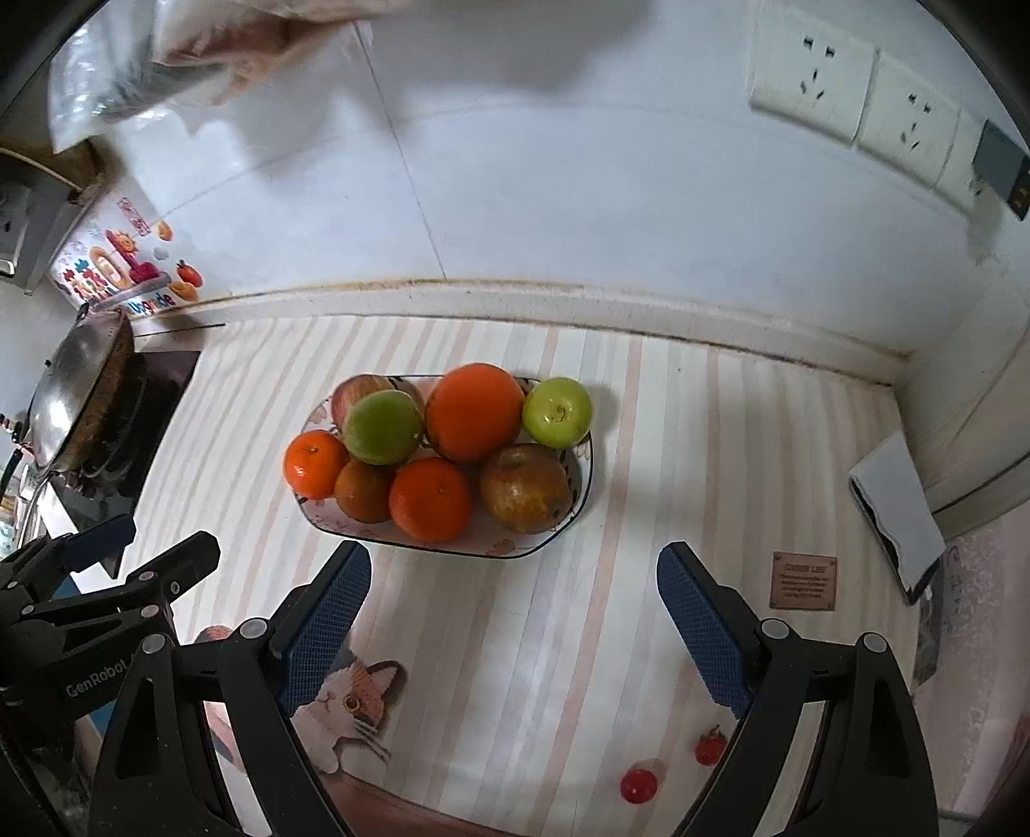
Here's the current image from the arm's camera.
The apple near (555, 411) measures 4.9 centimeters across.
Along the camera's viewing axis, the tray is 29.3 centimeters out.
